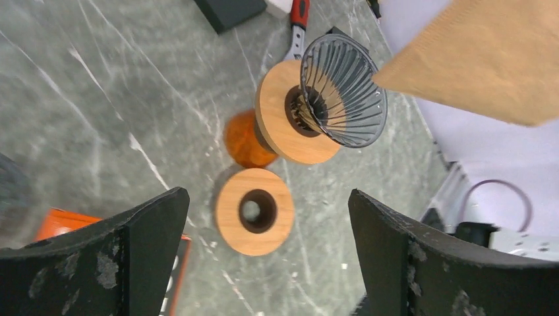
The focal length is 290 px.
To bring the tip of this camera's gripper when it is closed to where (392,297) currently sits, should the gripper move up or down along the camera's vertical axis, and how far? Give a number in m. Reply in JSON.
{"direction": "down", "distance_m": 0.028}

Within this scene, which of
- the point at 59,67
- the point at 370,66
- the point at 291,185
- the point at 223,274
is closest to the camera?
the point at 370,66

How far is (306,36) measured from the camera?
53.6 centimetres

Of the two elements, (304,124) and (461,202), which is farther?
(461,202)

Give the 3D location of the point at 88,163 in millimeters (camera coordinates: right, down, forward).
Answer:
(-215, 4, 318)

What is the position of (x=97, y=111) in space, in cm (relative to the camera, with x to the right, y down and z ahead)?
(-21.3, -5.7, 33.2)

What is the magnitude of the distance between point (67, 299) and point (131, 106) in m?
0.33

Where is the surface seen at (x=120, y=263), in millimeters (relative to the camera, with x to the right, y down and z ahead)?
(-49, 32, 87)

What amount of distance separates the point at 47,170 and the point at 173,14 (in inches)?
10.24

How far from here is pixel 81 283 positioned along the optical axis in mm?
69

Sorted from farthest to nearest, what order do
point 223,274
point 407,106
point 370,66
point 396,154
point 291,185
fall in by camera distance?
point 407,106 > point 396,154 > point 291,185 > point 223,274 > point 370,66

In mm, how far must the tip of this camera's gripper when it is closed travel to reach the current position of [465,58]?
136

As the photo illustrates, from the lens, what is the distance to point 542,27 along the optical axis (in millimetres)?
144

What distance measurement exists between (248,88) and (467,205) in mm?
691

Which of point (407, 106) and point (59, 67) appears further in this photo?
point (407, 106)

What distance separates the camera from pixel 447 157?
785 millimetres

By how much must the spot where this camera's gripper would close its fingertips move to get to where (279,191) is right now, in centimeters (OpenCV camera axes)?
(0.7, 3.0, 27.0)

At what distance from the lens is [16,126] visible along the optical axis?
290mm

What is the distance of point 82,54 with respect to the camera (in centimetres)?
33.2

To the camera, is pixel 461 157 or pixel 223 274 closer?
pixel 223 274

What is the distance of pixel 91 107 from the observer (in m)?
0.33

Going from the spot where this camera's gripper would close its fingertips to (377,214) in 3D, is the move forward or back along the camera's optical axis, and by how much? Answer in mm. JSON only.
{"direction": "back", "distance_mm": 43}

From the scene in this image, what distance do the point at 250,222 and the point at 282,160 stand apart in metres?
0.11

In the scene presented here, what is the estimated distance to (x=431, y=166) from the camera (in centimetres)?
70.0

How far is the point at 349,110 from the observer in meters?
0.31

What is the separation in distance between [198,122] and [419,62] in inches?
11.78

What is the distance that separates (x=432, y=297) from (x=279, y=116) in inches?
9.62
